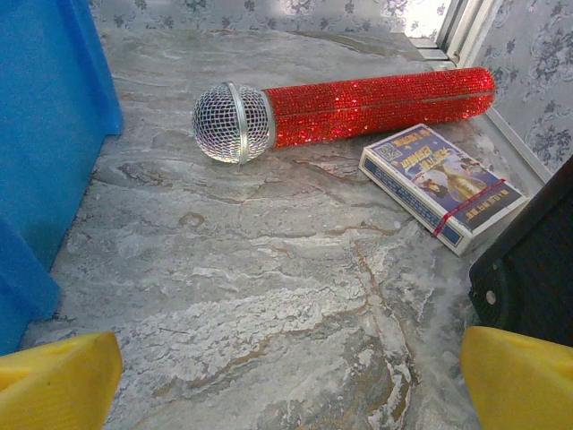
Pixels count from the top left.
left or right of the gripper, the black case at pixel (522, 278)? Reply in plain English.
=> Hmm, right.
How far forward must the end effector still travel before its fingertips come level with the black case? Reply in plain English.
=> Something like 4.4 centimeters.
